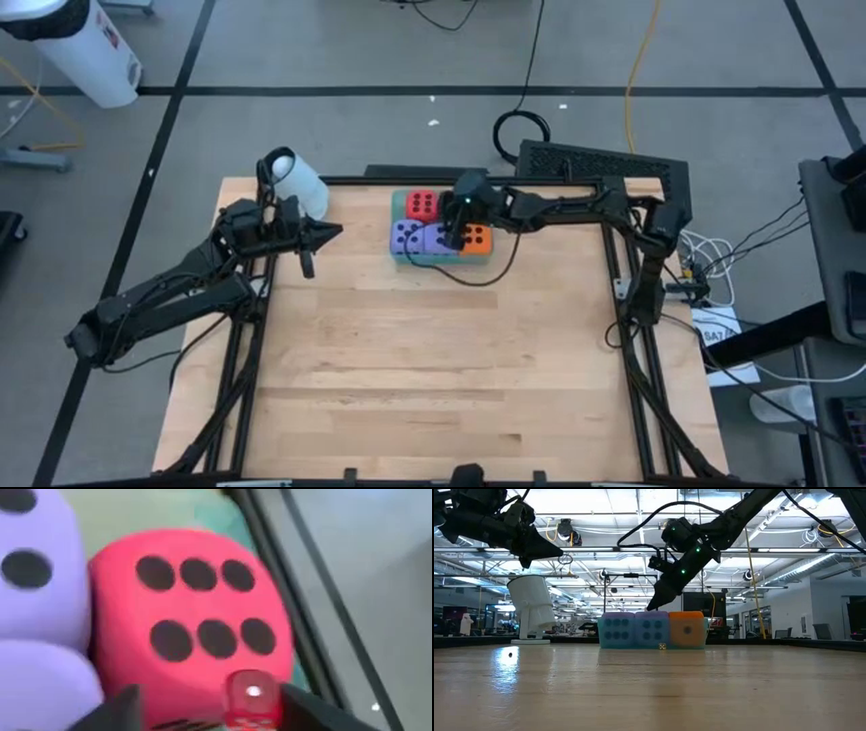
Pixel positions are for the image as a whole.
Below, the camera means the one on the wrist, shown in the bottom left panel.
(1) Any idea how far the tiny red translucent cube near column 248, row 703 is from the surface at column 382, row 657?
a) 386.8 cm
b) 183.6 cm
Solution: b) 183.6 cm
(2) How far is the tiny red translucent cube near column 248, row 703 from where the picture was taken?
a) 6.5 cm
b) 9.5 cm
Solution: b) 9.5 cm
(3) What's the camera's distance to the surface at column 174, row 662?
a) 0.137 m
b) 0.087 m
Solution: a) 0.137 m
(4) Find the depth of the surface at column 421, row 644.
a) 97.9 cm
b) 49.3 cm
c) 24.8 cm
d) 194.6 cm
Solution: d) 194.6 cm
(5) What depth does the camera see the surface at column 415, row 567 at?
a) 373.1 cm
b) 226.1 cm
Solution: b) 226.1 cm
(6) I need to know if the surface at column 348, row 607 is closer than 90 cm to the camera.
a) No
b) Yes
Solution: a) No
